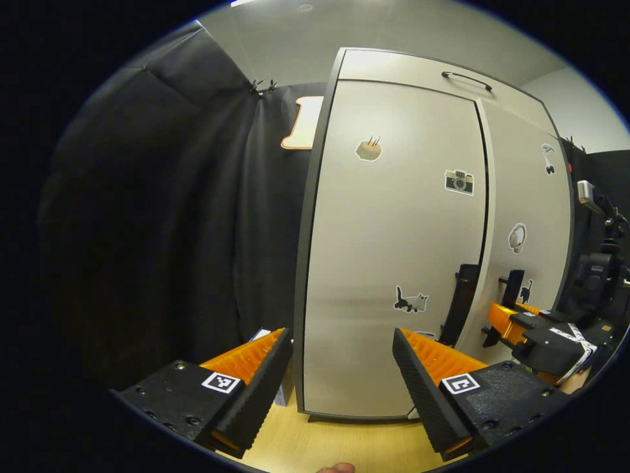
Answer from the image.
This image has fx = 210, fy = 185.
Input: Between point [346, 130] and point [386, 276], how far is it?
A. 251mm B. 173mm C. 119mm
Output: A.
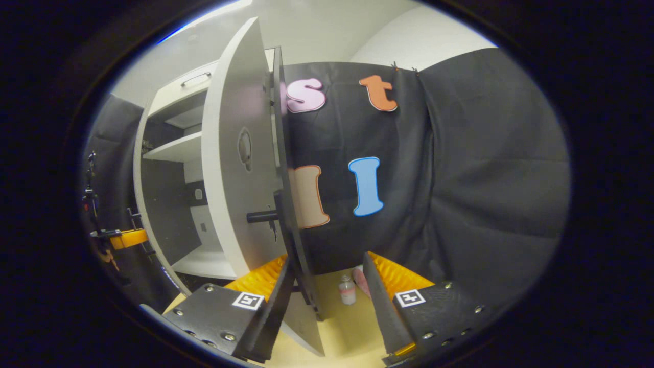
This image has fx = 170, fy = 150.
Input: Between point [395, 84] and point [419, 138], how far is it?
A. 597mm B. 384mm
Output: B.
